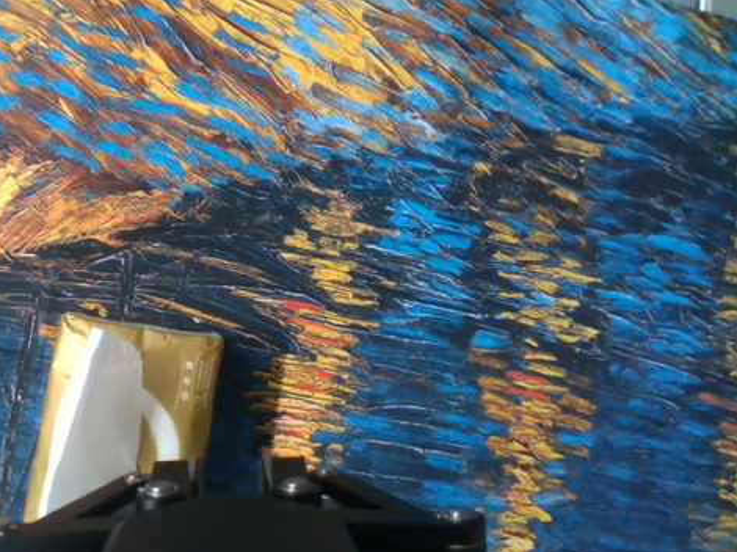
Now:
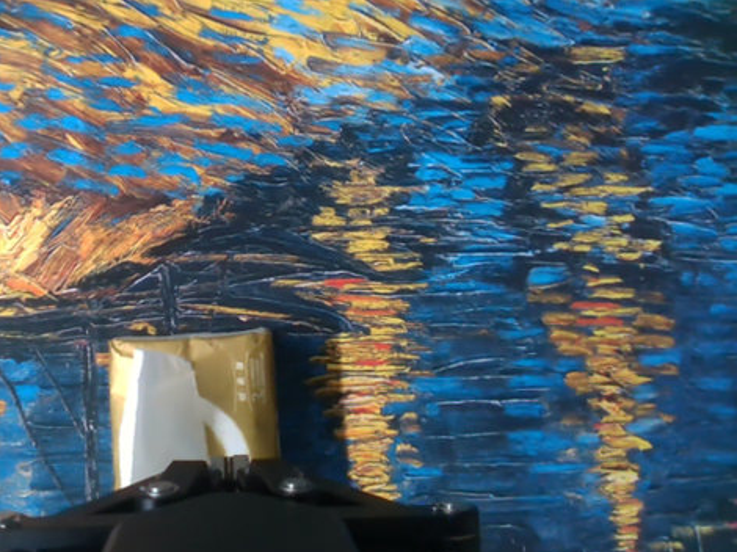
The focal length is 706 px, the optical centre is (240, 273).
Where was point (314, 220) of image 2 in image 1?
[286, 239]
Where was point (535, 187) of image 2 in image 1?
[496, 255]
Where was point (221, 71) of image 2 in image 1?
[228, 75]
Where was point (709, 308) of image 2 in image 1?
[628, 401]
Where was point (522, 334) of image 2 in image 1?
[456, 391]
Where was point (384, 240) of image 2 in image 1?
[348, 274]
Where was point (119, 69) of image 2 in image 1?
[128, 48]
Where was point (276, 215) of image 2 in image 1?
[251, 227]
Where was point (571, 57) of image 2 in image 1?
[554, 142]
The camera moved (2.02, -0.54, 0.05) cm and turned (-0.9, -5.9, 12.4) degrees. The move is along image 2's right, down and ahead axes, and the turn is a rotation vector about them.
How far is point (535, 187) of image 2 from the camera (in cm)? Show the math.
In image 1: (496, 255)
Lens distortion: small
Corrected for the turn = (496, 255) rotated by (0.9, 5.9, -12.4) degrees = (570, 178)
Shift in x = 570 - 535 = 35 px
Pixels from centre = 570 - 240 = 330 px
Depth = (focal length × move right - pixels from centre × move ahead) / shift = (706 × 2.02 - 330 × 0.05) / 35 = (1426.12 - 16.5) / 35 = 1409.62 / 35 = 40.3 cm
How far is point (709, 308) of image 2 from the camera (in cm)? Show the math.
In image 1: (628, 401)
Lens distortion: small
Corrected for the turn = (628, 401) rotated by (0.9, 5.9, -12.4) degrees = (746, 298)
Shift in x = 746 - 709 = 37 px
Pixels from centre = 746 - 240 = 506 px
Depth = (focal length × move right - pixels from centre × move ahead) / shift = (706 × 2.02 - 506 × 0.05) / 37 = (1426.12 - 25.3) / 37 = 1400.82 / 37 = 37.9 cm
